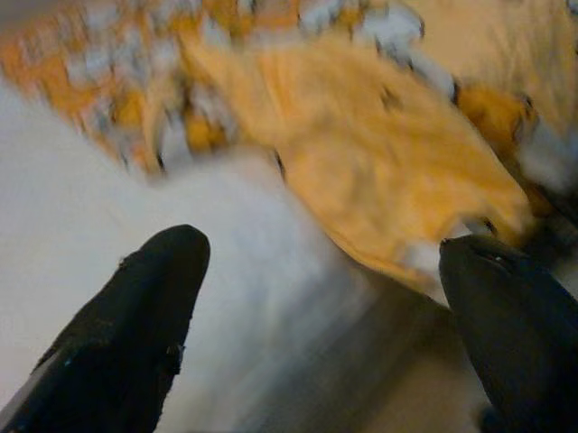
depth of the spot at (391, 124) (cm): 43
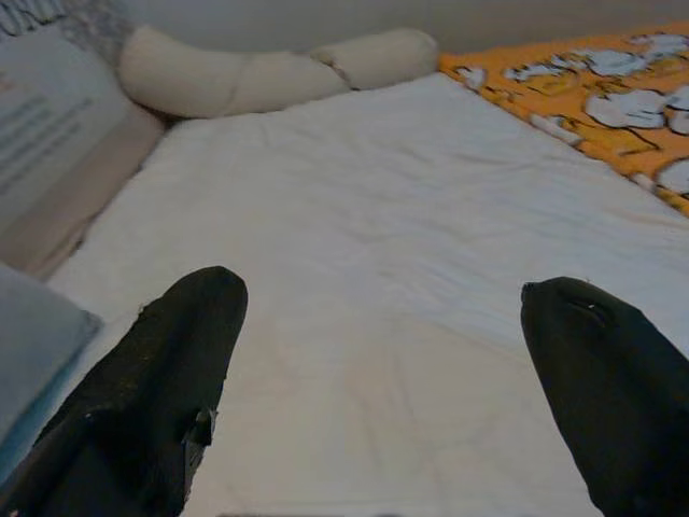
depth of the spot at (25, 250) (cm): 59
